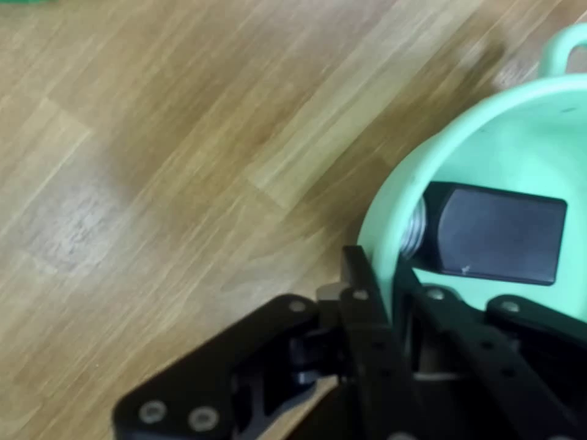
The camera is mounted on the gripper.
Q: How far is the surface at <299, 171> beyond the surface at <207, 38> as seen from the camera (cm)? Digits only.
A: 2.6
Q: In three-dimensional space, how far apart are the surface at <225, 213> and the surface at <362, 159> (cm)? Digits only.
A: 6.2
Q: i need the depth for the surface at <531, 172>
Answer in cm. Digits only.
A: 19.1
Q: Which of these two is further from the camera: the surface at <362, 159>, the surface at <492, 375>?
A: surface at <362, 159>
